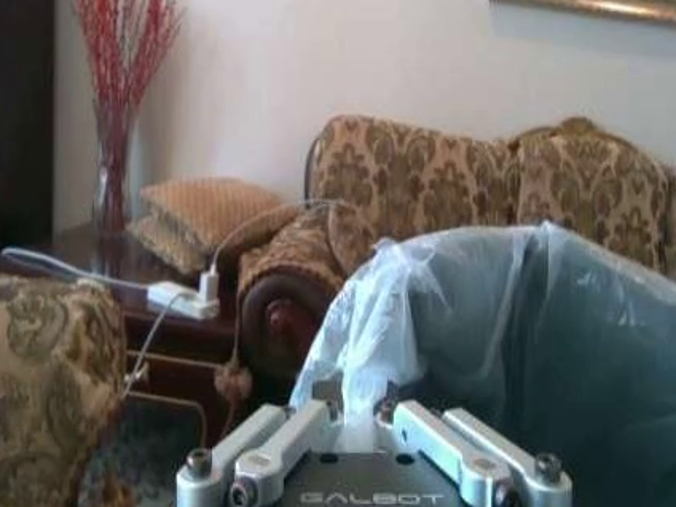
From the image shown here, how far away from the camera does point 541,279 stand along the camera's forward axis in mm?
264

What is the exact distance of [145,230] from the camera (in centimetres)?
178.1

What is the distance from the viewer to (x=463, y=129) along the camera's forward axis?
206.4 cm

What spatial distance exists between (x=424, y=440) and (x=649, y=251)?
1936 millimetres

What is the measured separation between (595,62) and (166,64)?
171.8 cm

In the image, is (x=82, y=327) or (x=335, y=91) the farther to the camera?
(x=335, y=91)

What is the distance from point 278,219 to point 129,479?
761 mm

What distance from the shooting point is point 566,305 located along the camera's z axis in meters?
0.262

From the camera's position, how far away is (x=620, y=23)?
2.000m

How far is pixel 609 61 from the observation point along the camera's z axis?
6.615 ft

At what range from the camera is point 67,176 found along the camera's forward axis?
7.048 ft

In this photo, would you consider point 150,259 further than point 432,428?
Yes

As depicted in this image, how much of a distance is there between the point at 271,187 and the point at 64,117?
904mm

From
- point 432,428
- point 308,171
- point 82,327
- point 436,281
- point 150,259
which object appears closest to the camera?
point 432,428

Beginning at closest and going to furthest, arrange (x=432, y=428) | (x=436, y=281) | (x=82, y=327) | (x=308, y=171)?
(x=432, y=428) → (x=436, y=281) → (x=82, y=327) → (x=308, y=171)

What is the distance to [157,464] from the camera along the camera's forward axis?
165.0 centimetres

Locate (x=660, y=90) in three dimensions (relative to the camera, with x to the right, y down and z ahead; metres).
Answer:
(1.271, -0.485, 2.022)

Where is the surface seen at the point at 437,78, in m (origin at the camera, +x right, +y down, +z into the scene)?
(0.396, -0.526, 2.043)

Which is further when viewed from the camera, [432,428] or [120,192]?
[120,192]

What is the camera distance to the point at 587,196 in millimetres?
1791

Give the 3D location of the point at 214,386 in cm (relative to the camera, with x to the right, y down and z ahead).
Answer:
(-32.6, 26.0, 136.6)

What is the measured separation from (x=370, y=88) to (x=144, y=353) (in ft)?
3.851

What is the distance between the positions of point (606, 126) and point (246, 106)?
4.735 feet
